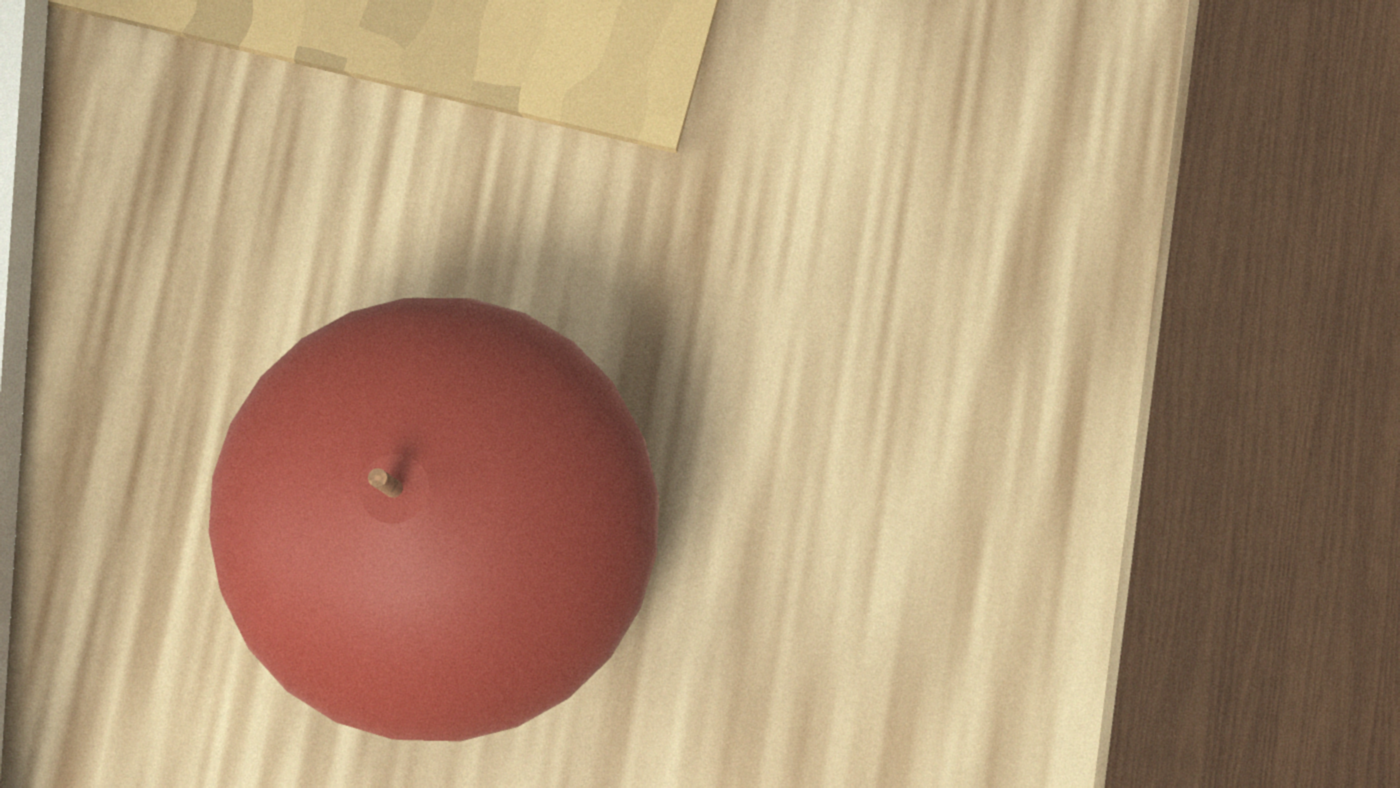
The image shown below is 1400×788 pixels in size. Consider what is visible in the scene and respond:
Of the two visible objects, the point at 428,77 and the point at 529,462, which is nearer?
the point at 529,462

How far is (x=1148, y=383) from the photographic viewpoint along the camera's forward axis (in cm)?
32.9

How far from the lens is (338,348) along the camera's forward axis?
28.1cm

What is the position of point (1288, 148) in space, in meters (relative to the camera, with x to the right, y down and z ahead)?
(0.391, -0.163, 1.301)

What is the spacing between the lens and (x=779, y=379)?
33.2 centimetres

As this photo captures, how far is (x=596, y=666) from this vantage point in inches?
11.51

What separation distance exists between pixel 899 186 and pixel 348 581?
0.123 m

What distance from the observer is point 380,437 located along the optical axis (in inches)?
10.65

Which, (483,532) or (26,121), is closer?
(483,532)

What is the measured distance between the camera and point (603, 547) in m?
0.278

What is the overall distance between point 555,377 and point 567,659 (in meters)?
0.040

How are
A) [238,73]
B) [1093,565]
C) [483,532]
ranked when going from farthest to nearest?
1. [238,73]
2. [1093,565]
3. [483,532]

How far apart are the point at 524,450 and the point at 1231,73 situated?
1.130 meters

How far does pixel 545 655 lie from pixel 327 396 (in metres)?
0.048

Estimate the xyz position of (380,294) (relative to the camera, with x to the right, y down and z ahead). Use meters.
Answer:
(-0.055, -0.017, 0.339)

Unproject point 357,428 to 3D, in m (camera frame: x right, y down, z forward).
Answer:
(-0.047, 0.005, 0.271)

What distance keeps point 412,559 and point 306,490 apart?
18 mm

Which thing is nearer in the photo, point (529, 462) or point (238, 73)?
point (529, 462)

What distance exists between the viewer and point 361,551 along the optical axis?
268 mm

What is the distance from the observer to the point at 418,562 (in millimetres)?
267

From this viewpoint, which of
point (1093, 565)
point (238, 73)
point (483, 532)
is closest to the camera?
point (483, 532)

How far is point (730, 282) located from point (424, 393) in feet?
0.258

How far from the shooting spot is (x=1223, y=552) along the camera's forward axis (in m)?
1.253
